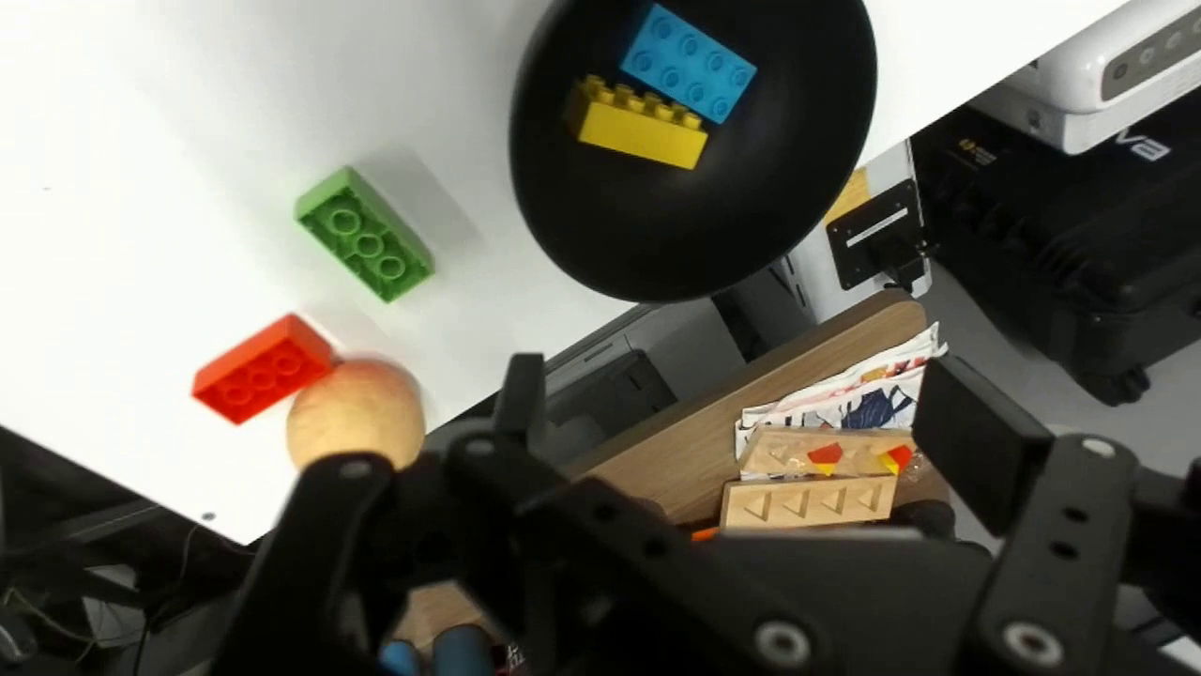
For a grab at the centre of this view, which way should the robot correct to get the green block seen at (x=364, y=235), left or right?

left

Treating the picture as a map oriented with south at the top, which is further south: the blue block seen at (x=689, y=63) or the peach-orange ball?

the blue block

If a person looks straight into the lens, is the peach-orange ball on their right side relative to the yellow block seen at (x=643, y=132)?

yes

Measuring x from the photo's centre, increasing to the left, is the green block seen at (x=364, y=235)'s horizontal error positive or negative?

positive

